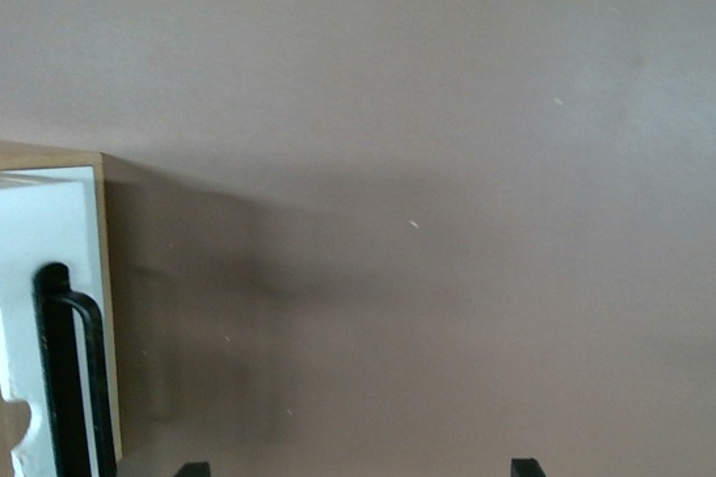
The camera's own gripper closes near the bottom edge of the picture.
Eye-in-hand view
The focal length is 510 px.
**From what the wrist cam shows, up or down to be dead-on the handle at 58,302? Reply in plain English.**
For the jaws to point directly at the handle at 58,302, the camera frame direction is up.

**How far to the left or right of where the gripper is pointing is the handle at 58,302, in centimeters? Reply in plain English.**
Taken left-right from the claw, the handle at 58,302 is located 21.9 cm to the left.

**Given the gripper's current pointing direction, how far ahead of the fingertips is the handle at 58,302, in centimeters? Reply in plain English.**
Depth-wise, along the approach, the handle at 58,302 lies in front of the fingers by 18.8 cm.

